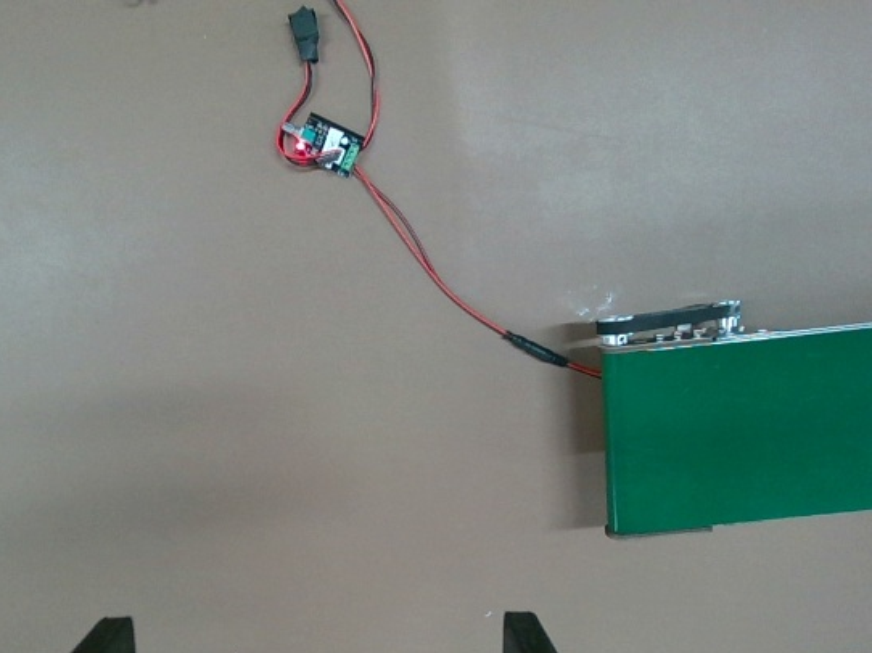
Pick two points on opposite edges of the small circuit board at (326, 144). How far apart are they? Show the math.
Actual size ≈ 5.1 cm
Edges: (300, 131), (356, 159)
Size in pixels = sqrt((356 - 300)^2 + (159 - 131)^2) = 63 px
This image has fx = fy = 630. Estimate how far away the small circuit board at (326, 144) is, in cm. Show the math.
Distance from the camera = focal length * actual size / size in pixels = 630 * 5.1 / 63 = 51.0 cm
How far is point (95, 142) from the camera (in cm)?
51.6
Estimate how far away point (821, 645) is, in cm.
59.4
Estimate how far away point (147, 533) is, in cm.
58.4
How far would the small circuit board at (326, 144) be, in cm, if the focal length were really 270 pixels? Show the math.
Distance from the camera = focal length * actual size / size in pixels = 270 * 5.1 / 63 = 21.9 cm
